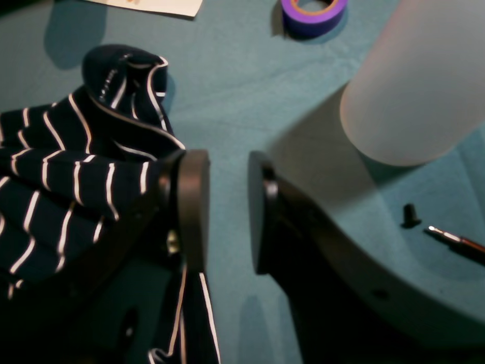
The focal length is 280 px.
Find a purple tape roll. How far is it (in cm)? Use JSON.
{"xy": [309, 24], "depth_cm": 21.1}
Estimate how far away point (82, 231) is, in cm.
19.1
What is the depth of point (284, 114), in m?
0.216
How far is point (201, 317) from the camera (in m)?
0.192
